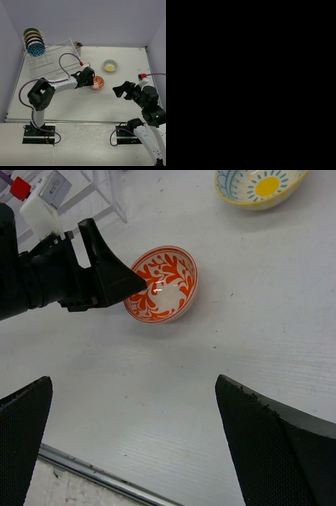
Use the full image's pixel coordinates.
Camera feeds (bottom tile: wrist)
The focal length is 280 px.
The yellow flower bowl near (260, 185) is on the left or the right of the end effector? right
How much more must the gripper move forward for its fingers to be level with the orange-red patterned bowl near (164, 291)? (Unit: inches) 9.7
